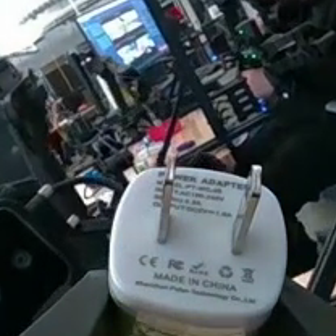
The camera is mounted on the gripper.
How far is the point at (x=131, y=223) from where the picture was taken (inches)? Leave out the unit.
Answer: 3.5
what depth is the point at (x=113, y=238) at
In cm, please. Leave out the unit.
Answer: 8.7
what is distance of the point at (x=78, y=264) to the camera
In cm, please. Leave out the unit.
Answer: 21.6
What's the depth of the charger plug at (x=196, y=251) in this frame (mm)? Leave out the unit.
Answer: 89
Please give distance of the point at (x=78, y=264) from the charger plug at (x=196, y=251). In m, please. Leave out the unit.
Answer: 0.136
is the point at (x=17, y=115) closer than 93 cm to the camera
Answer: Yes.
